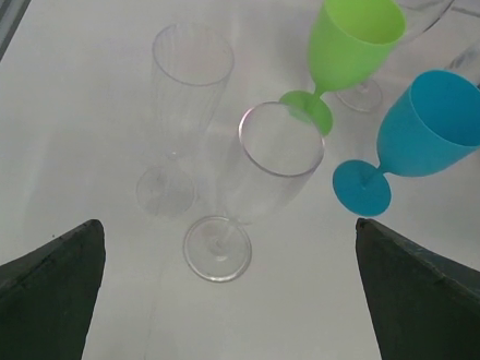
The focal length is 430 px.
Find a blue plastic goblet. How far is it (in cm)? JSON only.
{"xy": [442, 119], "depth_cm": 40.8}
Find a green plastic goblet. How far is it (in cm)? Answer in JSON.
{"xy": [359, 23], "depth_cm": 43.7}
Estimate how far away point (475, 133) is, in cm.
37.9
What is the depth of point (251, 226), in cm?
45.4
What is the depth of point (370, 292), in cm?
13.5
